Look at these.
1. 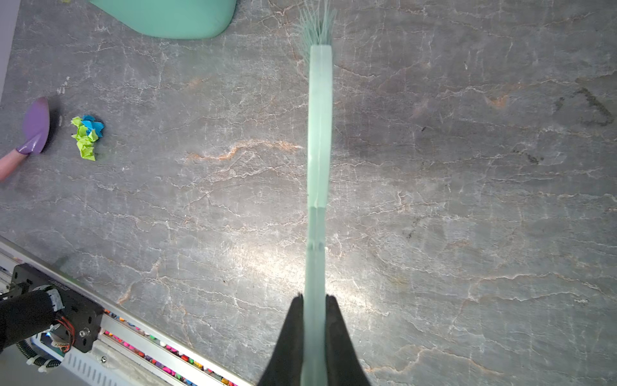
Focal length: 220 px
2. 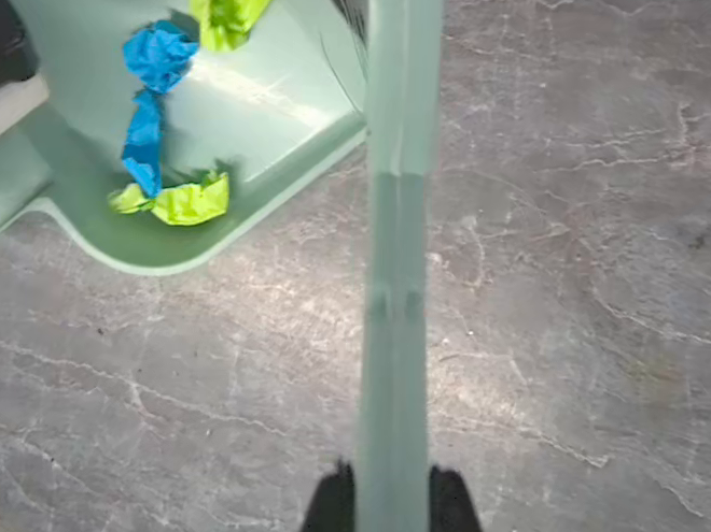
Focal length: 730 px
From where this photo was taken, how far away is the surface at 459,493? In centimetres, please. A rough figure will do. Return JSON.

{"result_cm": 9}

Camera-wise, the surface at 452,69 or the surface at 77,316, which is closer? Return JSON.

{"result": "surface at 452,69"}

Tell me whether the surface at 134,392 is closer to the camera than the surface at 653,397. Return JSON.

{"result": false}

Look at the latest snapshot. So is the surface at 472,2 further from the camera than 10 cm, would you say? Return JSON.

{"result": true}

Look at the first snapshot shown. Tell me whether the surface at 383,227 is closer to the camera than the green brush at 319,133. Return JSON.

{"result": false}

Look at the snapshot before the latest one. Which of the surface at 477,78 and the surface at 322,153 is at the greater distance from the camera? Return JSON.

{"result": "surface at 477,78"}

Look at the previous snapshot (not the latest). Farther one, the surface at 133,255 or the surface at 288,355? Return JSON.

{"result": "surface at 133,255"}

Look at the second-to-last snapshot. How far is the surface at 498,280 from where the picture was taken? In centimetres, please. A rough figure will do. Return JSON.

{"result_cm": 23}

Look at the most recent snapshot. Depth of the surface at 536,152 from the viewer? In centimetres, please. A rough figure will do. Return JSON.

{"result_cm": 27}

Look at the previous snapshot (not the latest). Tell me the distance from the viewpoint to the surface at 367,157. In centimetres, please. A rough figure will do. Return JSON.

{"result_cm": 26}

